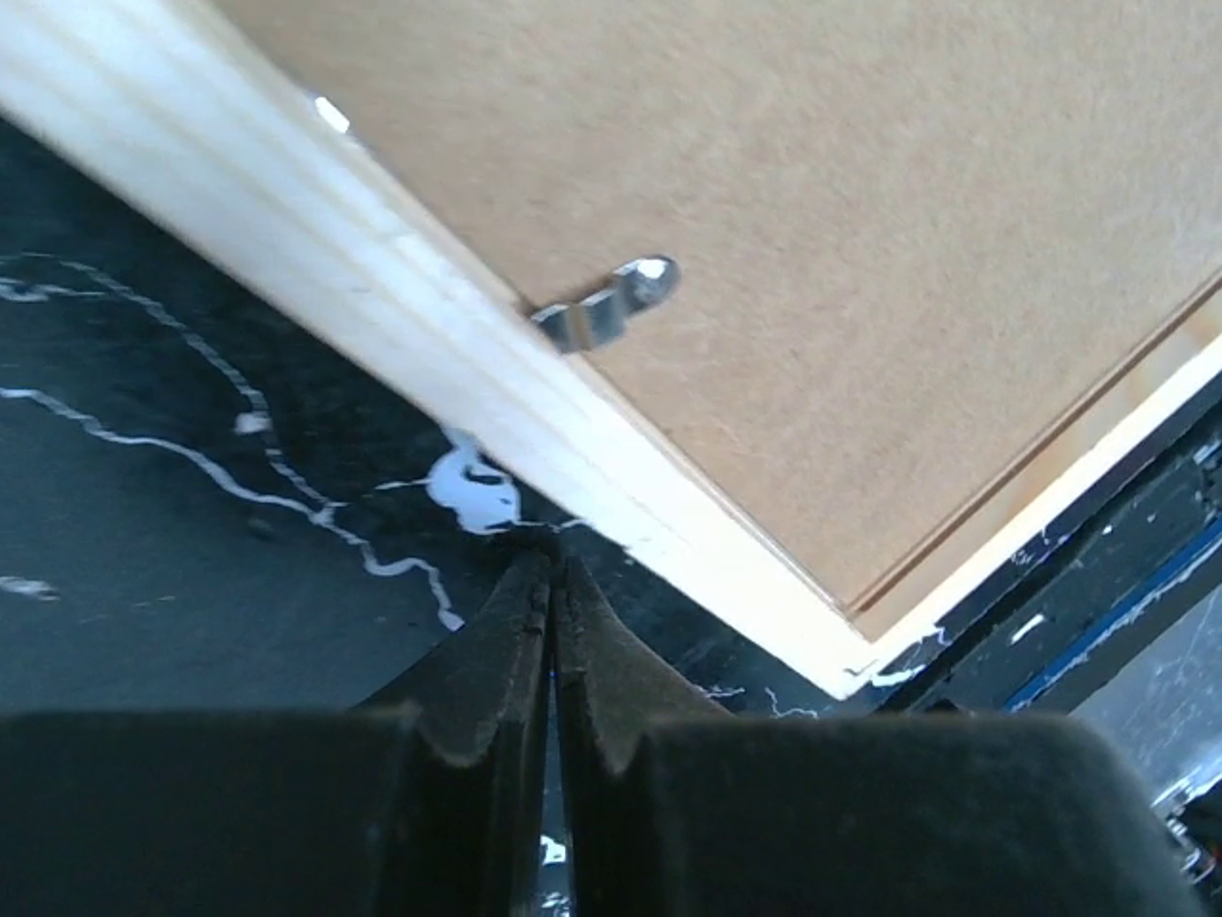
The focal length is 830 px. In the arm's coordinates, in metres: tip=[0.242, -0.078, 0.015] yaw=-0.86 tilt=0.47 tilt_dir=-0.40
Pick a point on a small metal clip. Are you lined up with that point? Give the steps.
Small metal clip: pixel (579, 325)
Spot straight below the gripper: (546, 561)
Error right in the image ~ 0.000 m
Error up in the image ~ 0.054 m
Image right, in the arm's axes = (cos(yaw), sin(yaw)) = (cos(-0.86), sin(-0.86)) = (0.652, -0.758)
Image up, in the arm's axes = (-sin(yaw), cos(yaw)) = (0.758, 0.652)
Move = error right * image right + error up * image up = 0.000 * (0.652, -0.758) + 0.054 * (0.758, 0.652) = (0.041, 0.035) m
New position = tip + move = (0.242, -0.078) + (0.041, 0.035) = (0.283, -0.043) m
Distance to move = sqrt(0.041**2 + 0.035**2) = 0.054 m
Lined up (within 0.02 m)? 0.054 >= 0.02, so no
